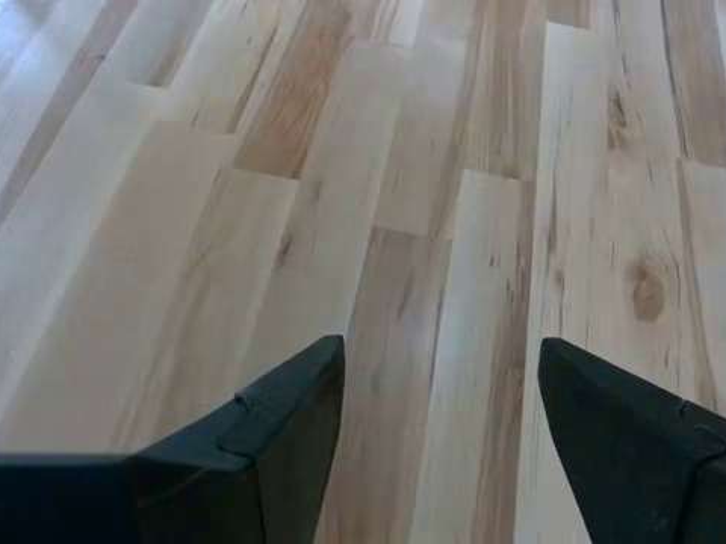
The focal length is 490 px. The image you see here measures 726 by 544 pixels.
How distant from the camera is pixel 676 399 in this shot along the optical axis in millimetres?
72

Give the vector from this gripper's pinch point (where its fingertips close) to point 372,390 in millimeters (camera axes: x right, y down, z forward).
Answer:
(-15, 36, 123)

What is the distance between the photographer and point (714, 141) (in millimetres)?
300

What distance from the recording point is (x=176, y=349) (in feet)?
0.777

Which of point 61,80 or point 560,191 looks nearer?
point 560,191

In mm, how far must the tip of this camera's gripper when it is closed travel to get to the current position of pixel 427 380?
130

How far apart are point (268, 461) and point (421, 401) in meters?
0.178

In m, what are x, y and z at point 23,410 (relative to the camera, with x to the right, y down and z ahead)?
(-0.147, 0.060, 0.224)

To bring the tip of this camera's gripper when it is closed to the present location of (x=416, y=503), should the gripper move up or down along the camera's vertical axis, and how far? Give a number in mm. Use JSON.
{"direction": "down", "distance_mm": 82}

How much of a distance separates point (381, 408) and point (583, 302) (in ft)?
0.394

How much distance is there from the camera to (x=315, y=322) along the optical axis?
24.4cm

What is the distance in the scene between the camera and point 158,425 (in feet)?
0.732

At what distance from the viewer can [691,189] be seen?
283 mm

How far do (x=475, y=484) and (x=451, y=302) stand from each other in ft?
0.285

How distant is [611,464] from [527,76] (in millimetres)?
300

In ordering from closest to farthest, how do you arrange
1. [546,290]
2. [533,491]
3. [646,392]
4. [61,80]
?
[646,392] < [533,491] < [546,290] < [61,80]

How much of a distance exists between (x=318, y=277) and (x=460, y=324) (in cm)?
7.6

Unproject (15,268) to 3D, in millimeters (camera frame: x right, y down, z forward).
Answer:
(-167, -2, 251)

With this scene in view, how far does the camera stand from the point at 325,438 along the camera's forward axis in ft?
0.289

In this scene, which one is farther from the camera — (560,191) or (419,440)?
(560,191)

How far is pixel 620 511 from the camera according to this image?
0.073 meters

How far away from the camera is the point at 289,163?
0.282 meters

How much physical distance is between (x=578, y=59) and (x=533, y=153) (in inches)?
3.71

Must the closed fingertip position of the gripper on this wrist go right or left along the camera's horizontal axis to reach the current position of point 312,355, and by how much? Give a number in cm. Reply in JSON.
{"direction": "left", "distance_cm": 2.9}

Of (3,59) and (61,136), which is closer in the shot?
(61,136)

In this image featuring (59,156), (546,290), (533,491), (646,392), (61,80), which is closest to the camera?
(646,392)

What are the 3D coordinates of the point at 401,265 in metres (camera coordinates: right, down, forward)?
(0.021, -0.004, 0.258)
